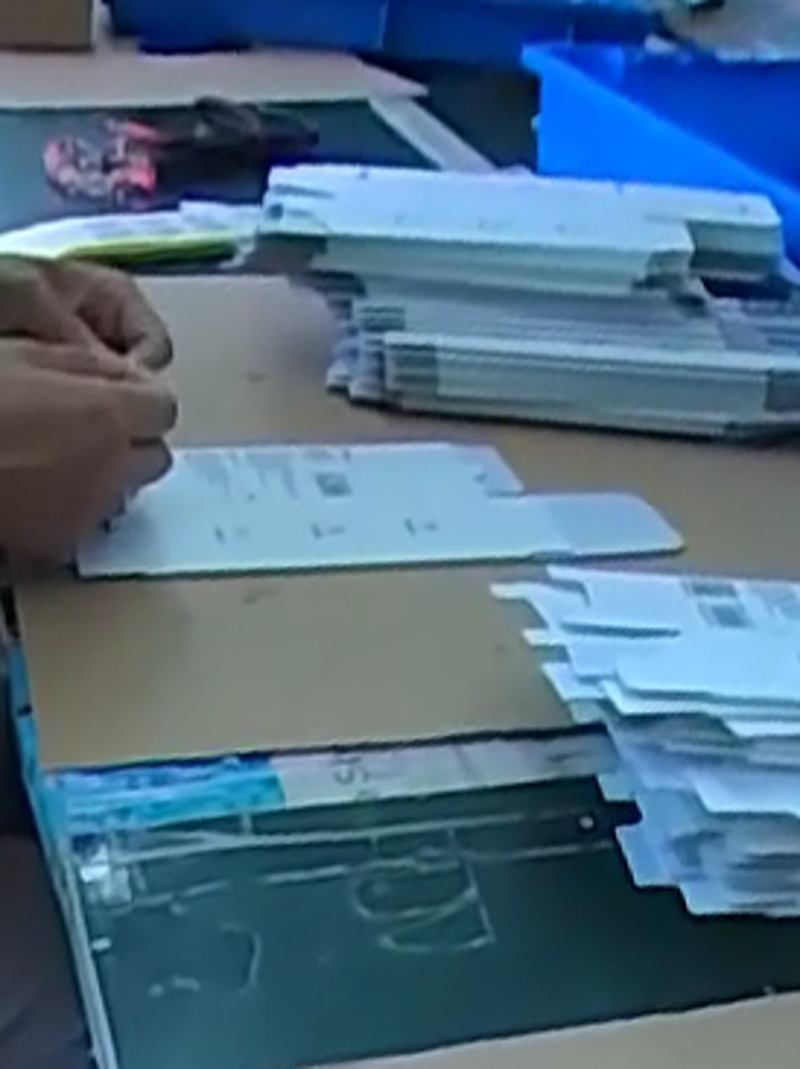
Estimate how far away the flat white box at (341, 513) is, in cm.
78.6
